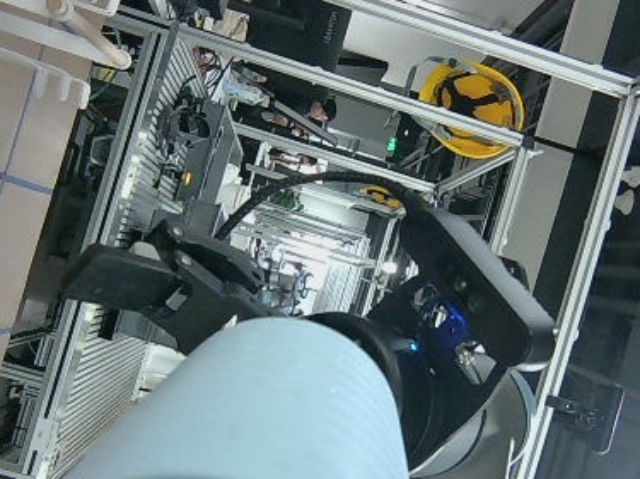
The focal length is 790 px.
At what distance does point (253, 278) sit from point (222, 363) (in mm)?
193

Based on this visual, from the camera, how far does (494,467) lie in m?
0.43

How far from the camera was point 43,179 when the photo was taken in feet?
4.24

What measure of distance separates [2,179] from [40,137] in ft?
0.40

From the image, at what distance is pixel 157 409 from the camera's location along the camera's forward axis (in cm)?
14.7

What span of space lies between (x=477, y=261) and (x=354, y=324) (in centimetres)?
6.0

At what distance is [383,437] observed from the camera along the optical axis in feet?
0.54

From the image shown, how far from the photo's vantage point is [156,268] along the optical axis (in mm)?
317

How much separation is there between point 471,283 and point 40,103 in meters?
0.98

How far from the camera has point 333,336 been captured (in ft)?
0.66

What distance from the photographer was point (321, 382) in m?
0.17

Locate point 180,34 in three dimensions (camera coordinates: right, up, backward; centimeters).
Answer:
(-31.5, 46.1, -182.5)

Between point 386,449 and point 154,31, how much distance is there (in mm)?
1758

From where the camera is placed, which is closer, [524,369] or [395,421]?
[395,421]

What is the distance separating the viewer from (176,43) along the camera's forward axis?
184.2 cm

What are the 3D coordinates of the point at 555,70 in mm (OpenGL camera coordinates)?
(409, 293, -1373)

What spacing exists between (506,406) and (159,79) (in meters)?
1.55

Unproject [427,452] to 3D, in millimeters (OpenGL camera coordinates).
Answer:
(51, -102, -371)

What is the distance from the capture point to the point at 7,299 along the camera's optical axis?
129.0 centimetres
